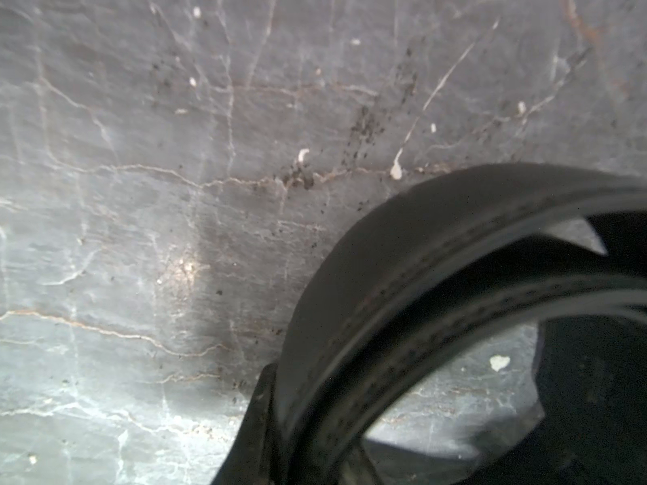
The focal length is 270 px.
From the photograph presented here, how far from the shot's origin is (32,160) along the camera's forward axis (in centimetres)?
6.3

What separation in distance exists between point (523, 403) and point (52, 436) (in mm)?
174

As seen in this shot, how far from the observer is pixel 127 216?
0.232ft

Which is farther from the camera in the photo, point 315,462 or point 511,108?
point 511,108

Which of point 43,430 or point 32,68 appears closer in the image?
point 32,68

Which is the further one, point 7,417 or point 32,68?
point 7,417

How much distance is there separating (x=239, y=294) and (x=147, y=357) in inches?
1.43

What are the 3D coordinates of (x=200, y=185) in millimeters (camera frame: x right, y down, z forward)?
(-34, -15, 72)

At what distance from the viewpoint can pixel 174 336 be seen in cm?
8.3

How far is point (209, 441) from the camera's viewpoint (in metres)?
0.096

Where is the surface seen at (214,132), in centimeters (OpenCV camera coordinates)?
(-2.9, -2.7, 6.9)

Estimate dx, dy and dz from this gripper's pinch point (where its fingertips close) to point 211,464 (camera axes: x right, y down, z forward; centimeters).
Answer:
(-3.3, 3.0, 0.3)

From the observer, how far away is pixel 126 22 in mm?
59

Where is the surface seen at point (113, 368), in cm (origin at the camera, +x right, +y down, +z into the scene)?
(-6.7, 3.8, 8.2)

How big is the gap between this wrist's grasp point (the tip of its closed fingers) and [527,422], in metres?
0.098

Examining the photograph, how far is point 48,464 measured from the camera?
8.7 cm

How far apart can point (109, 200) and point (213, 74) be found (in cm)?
4.2

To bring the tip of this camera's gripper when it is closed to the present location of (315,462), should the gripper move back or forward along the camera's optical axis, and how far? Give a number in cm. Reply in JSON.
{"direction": "back", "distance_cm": 4.1}

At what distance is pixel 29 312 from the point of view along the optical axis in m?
0.072

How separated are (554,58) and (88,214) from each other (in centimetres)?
13.6

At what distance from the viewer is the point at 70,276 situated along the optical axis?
0.236 feet

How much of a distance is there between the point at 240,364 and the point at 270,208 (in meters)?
0.051

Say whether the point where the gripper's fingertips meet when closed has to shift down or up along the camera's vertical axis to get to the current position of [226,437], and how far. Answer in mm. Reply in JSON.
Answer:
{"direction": "down", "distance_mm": 18}

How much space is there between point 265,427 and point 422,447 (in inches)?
3.22

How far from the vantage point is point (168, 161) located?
0.226 feet
